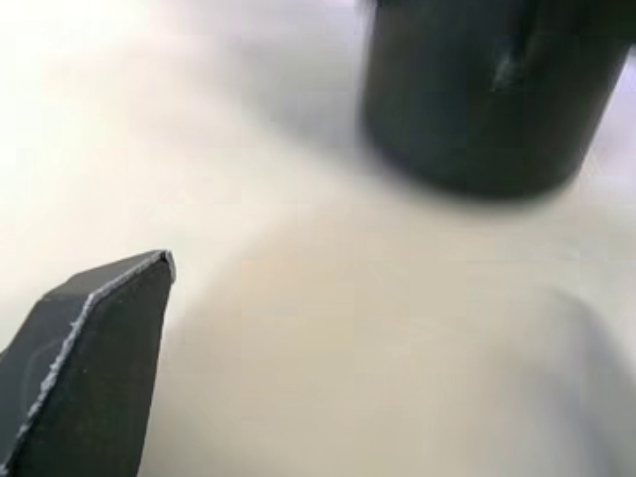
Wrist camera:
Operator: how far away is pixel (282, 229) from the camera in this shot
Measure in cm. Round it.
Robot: Roughly 12 cm
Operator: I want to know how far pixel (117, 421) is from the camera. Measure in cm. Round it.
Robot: Roughly 8 cm
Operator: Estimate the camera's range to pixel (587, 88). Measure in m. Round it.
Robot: Roughly 0.11 m
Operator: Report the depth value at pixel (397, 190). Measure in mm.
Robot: Roughly 131 mm
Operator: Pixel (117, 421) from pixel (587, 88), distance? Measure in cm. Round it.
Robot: Roughly 9 cm
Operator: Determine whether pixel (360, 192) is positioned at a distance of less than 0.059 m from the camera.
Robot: Nope
